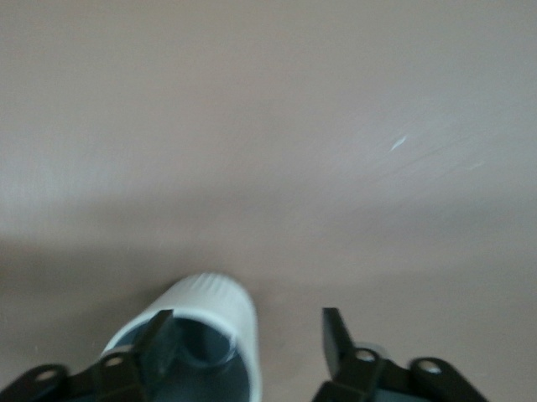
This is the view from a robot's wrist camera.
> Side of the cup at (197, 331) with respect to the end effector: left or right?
left
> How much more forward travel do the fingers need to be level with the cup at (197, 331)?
about 2.7 inches
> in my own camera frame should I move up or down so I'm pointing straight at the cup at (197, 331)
down
